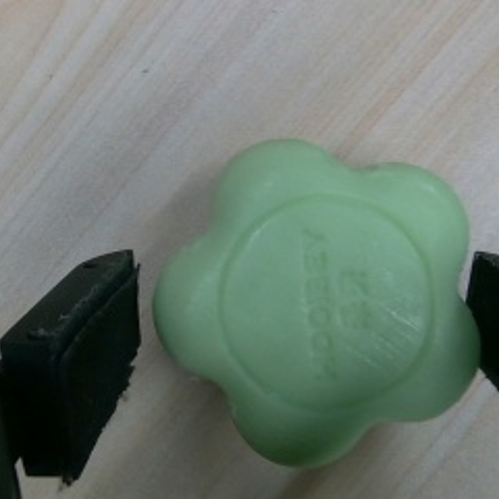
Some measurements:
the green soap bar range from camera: 81 mm
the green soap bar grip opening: 58 mm
